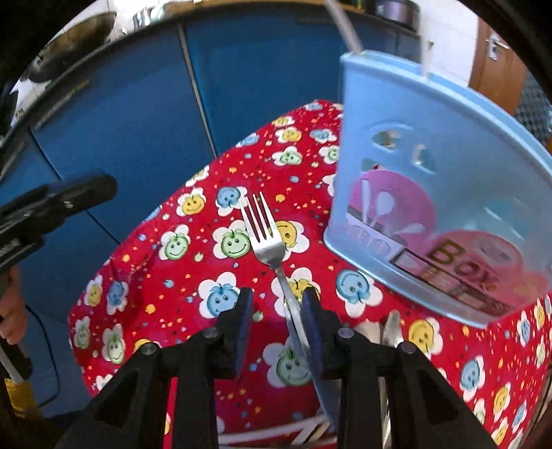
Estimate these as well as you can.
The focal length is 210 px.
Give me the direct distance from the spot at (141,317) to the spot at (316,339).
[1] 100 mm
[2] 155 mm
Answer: [2] 155 mm
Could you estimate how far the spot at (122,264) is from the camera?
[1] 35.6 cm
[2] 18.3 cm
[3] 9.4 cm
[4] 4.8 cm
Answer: [2] 18.3 cm
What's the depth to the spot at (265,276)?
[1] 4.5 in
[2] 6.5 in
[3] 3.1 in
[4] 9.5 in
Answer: [2] 6.5 in
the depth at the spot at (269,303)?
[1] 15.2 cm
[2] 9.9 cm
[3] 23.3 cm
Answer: [1] 15.2 cm
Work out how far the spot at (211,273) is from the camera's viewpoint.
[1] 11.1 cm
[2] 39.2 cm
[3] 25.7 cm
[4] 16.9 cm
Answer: [4] 16.9 cm
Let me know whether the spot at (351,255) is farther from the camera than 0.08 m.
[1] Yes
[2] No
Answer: [1] Yes
